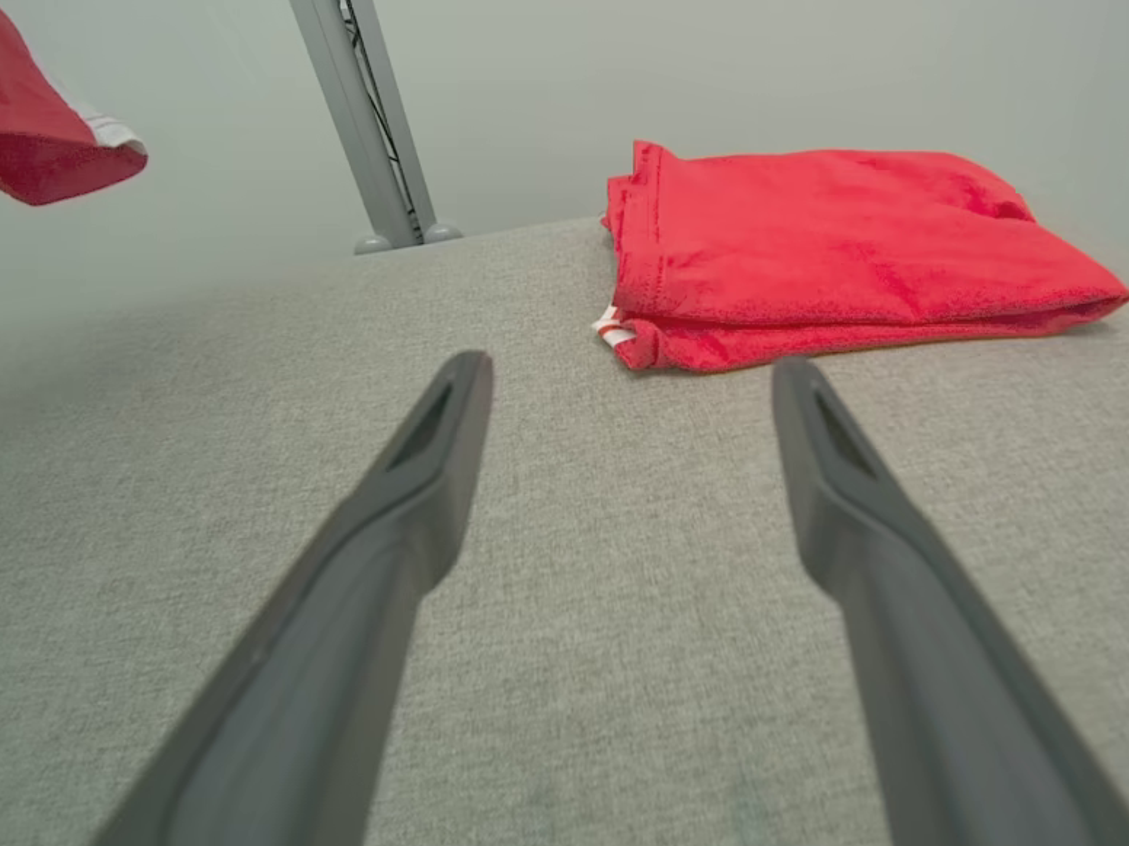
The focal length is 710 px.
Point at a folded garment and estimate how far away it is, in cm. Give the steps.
Pixel: (847, 259)
Endpoints: (614, 255), (1113, 273)
Apparent size = √((1113 − 614)² + (273 − 255)²) = 499 px
Physical size ≈ 20.0 cm
Depth = focal length × physical size / apparent size = 710 × 20.0 / 499 = 28.5 cm
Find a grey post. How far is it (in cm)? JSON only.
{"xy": [338, 39], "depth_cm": 59.9}
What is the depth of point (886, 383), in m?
0.27
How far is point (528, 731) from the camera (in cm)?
17.7
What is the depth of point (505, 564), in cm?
21.7
